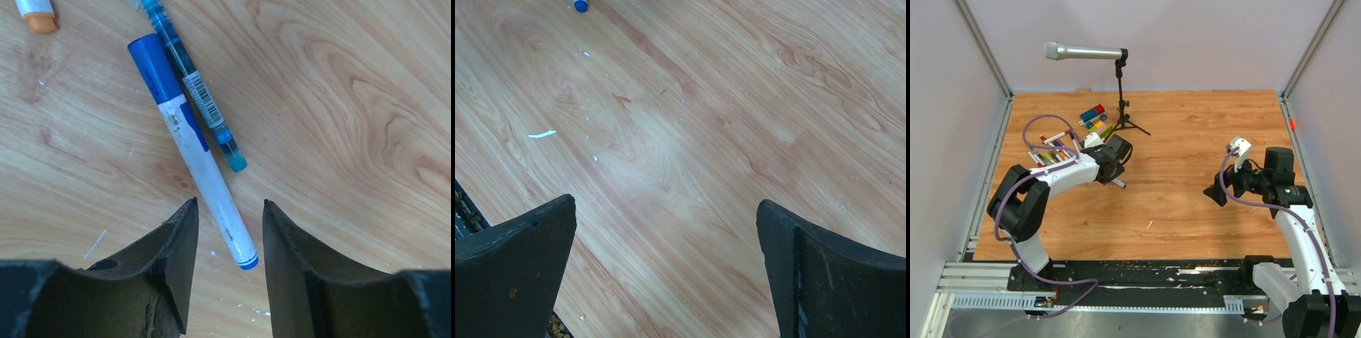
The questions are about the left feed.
<question>For this image, determine the depth of the white pen at (200, 165).</question>
<answer>16.4 centimeters</answer>
<question>what is distance of the orange-tipped pen at (38, 15) to the camera</question>
<answer>13.6 centimeters</answer>
<question>Checking: how far is the blue cap at (155, 67) from my camera right now?</question>
<answer>14.6 centimeters</answer>
<question>Less than 10 centimeters from the camera: is that where the thin teal pen at (193, 78) is? Yes or no?</question>
<answer>no</answer>
<question>how far between the blue cap at (155, 67) and the white pen at (200, 165)</question>
<answer>5.4 centimeters</answer>
<question>Say the depth of point (166, 86).</question>
<answer>14.9 centimeters</answer>
